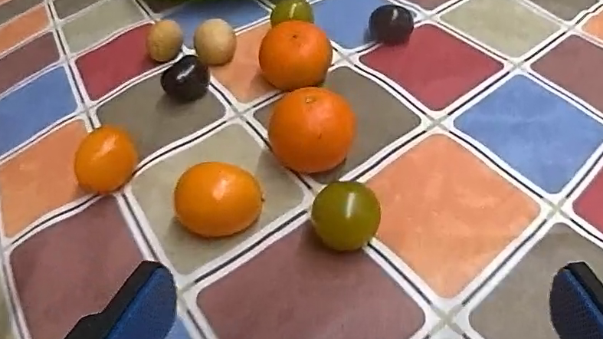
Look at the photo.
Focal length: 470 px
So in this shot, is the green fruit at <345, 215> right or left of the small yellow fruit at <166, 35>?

right

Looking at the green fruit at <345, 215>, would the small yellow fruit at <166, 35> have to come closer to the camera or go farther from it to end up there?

closer

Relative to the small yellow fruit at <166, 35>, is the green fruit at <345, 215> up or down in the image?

down

